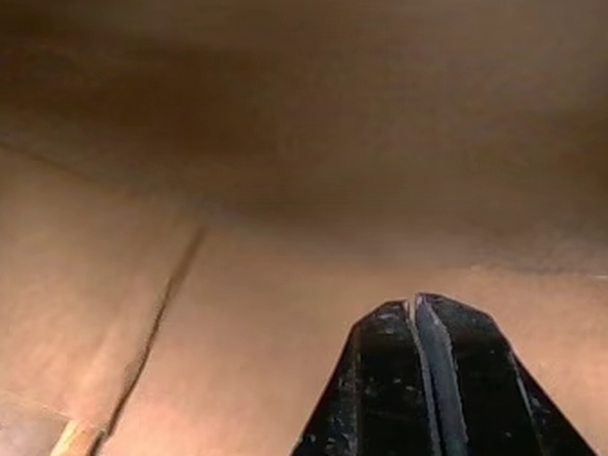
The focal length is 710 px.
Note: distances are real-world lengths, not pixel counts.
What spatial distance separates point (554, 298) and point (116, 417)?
81mm

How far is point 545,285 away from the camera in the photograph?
0.133m

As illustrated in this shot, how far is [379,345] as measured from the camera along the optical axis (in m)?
0.083

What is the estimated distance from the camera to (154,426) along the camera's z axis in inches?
4.64

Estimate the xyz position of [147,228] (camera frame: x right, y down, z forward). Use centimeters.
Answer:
(-3.3, 0.0, 15.3)

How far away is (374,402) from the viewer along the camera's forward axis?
0.072 meters

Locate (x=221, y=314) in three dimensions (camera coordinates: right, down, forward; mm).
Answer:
(-15, 16, 135)

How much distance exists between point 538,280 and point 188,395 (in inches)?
2.69

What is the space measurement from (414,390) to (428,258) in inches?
2.93

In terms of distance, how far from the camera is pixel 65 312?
0.140 m

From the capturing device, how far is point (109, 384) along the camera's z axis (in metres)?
0.127

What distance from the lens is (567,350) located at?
12.1 cm

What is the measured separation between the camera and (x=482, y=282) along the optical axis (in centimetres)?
13.7

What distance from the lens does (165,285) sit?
143mm

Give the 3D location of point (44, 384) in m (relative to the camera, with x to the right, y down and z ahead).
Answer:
(-0.046, 0.028, 0.128)
